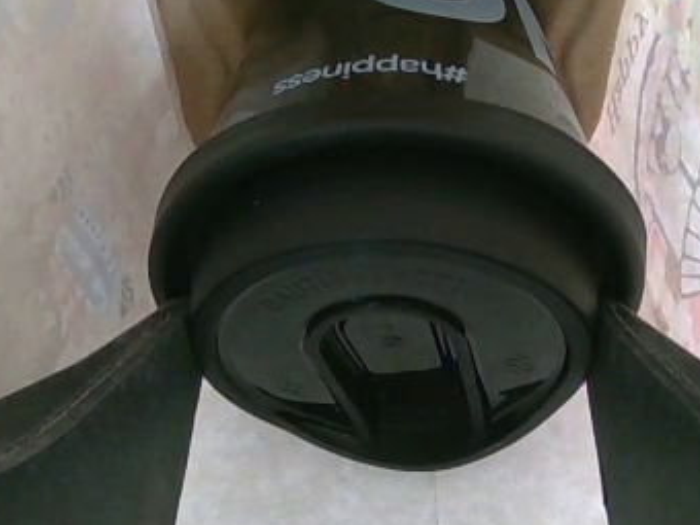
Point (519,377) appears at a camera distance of 14.0 cm.
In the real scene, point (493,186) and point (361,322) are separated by 3.1 cm, point to point.
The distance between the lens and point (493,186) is 12.3 cm.
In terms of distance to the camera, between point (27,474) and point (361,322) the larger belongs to point (361,322).
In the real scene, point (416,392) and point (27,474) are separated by 8.3 cm, point to point.
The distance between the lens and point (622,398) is 12.2 cm.
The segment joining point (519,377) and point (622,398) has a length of 2.2 cm.
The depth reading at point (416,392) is 15.3 cm.
